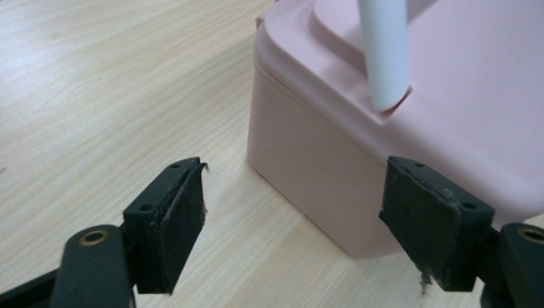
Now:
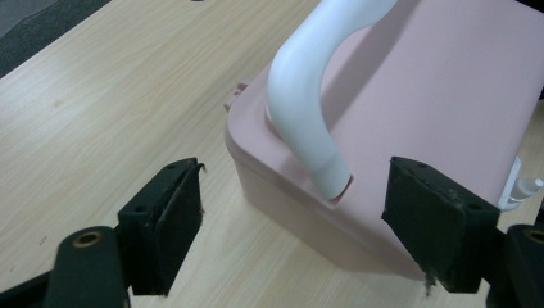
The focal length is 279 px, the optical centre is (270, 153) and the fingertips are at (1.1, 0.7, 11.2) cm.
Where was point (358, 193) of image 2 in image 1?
[419, 103]
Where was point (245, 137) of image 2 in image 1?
[286, 38]
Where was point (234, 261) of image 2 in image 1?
[225, 229]
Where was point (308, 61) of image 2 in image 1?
out of view
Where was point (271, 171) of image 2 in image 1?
[312, 76]
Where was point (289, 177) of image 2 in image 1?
[333, 85]
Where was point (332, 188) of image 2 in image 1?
[389, 96]
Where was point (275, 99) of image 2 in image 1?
out of view
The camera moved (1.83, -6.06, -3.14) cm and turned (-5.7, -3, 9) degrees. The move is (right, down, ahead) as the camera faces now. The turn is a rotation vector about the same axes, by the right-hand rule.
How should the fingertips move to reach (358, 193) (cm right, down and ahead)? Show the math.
Same point in image 1: (419, 103)
Lens distortion: small
Corrected for the turn = (419, 103) rotated by (5.7, 3, -9) degrees = (430, 46)
Shift in y = 46 - 193 = -147 px
Pixels from centre = 46 - 153 = -107 px
Depth = (focal length * move down - pixels from centre * move ahead) / shift = (279 * (-6.06) - (-107) * (-3.14)) / (-147) = (-1690.74 - 335.98) / (-147) = -2026.72 / (-147) = 13.8 cm
Right of the camera = (x - centre x) * depth / focal length = (358 - 270) * 13.8 / 279 = 4.4 cm
Down from the camera = (y - centre y) * depth / focal length = (193 - 153) * 13.8 / 279 = 2.0 cm
Offset = (right, down, depth) - fingertips = (4.4, 2.0, 13.8) - (1.1, 0.7, 11.2) = (3.3, 1.3, 2.6) cm
Would closing now pinch that exact spot? no
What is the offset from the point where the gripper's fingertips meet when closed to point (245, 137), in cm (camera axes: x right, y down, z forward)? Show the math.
Same point in image 1: (286, 38)
Lens distortion: small
Corrected for the turn = (286, 38) rotated by (5.7, 3, -9) degrees = (280, 1)
Shift in y = 1 - 137 = -136 px
Pixels from centre = 1 - 153 = -152 px
Depth = (focal length * move down - pixels from centre * move ahead) / shift = (279 * (-6.06) - (-152) * (-3.14)) / (-136) = (-1690.74 - 477.28) / (-136) = -2168.02 / (-136) = 15.9 cm
Right of the camera = (x - centre x) * depth / focal length = (245 - 270) * 15.9 / 279 = -1.4 cm
Down from the camera = (y - centre y) * depth / focal length = (137 - 153) * 15.9 / 279 = -0.9 cm
Offset = (right, down, depth) - fingertips = (-1.4, -0.9, 15.9) - (1.1, 0.7, 11.2) = (-2.5, -1.6, 4.7) cm
Would closing now pinch that exact spot? no
